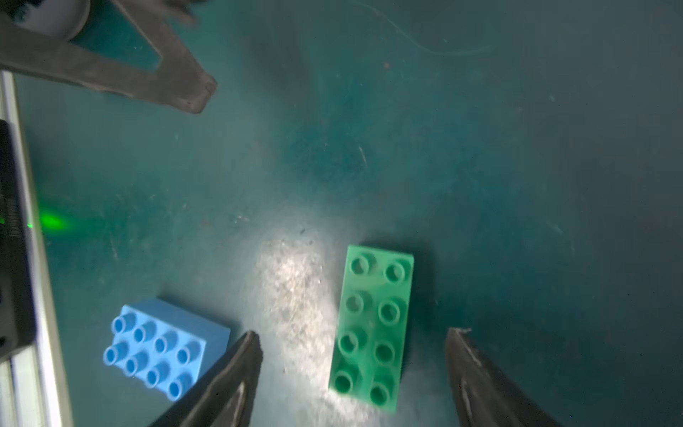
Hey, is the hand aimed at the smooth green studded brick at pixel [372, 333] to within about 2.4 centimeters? yes
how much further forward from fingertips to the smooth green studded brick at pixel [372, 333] 15 millimeters
